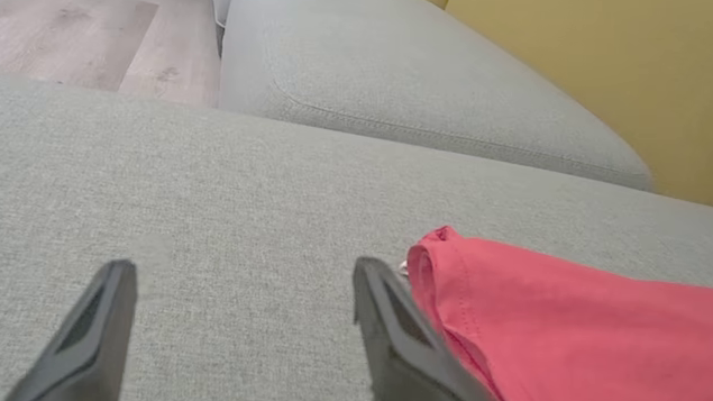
<question>what depth is the surface at (201,225) at
Measure in cm.</question>
<answer>27.9</answer>
<question>the camera and the surface at (330,200) more than 23 centimeters apart? True or false?</question>
<answer>True.</answer>
<question>Give me the depth of the surface at (170,399). Measure in cm.</question>
<answer>18.9</answer>
<question>What distance is the surface at (121,321) from the camera at in cm?</question>
<answer>8.5</answer>
<question>Next: the surface at (118,244) or the surface at (262,383), which is closer to the camera?</question>
<answer>surface at (262,383)</answer>
<question>What's the camera's distance to the surface at (570,331) in cm?</question>
<answer>26.0</answer>
<question>Using depth, how far is the surface at (262,383) from the surface at (330,200) in cm?</question>
<answer>15.4</answer>
<question>Distance, the surface at (201,225) to the surface at (570,331) in cm?</question>
<answer>18.0</answer>
